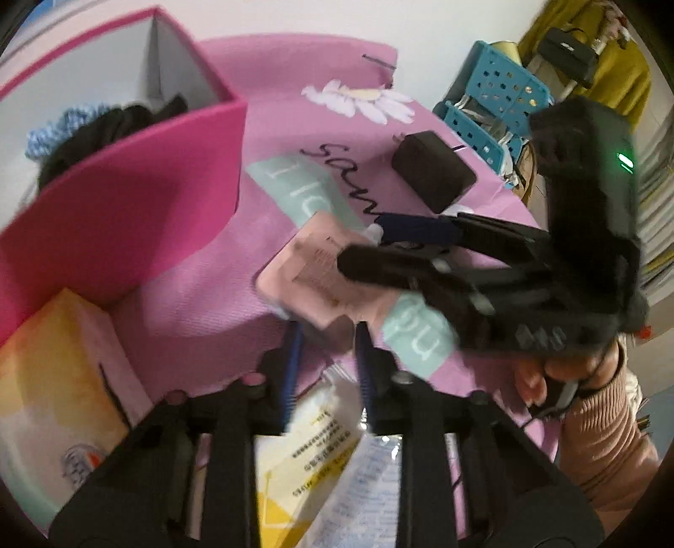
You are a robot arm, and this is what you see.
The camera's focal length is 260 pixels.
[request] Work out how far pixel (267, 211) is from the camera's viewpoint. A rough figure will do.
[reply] 0.16 metres, roughly.
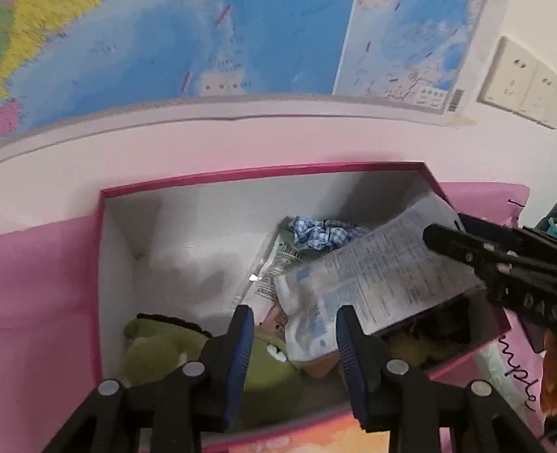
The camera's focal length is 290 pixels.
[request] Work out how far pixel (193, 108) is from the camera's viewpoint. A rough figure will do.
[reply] 0.20 metres, roughly.
